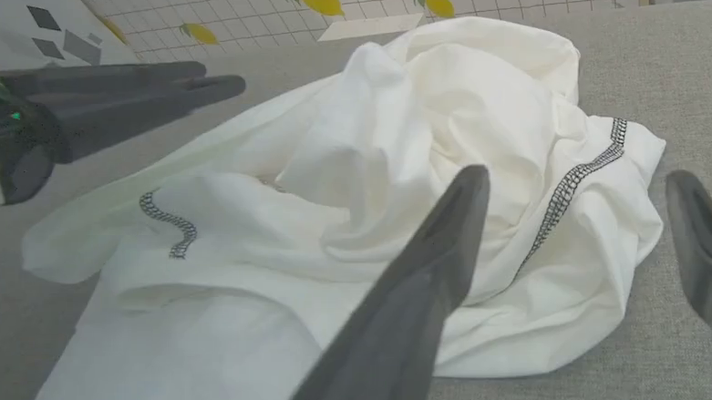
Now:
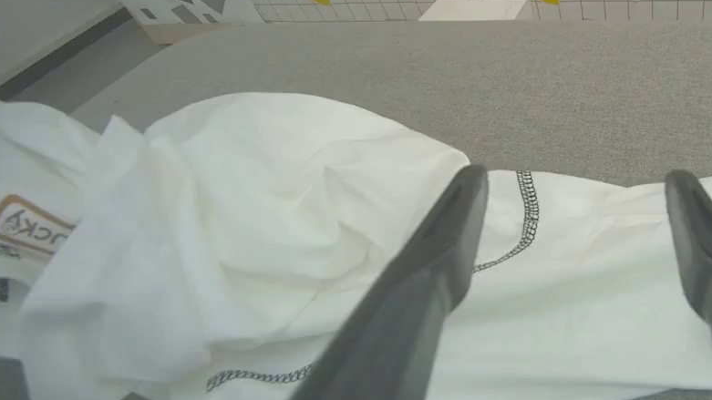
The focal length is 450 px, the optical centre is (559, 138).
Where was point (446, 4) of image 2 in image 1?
[339, 28]
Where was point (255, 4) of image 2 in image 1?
[134, 51]
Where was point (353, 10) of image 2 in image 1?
[243, 46]
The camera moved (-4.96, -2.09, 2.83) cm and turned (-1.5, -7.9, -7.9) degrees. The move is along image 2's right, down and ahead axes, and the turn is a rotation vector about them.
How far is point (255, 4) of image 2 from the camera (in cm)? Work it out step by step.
Match in image 1: (134, 51)
Lens distortion: too large to triangulate
Estimated depth ≈ 118.6 cm
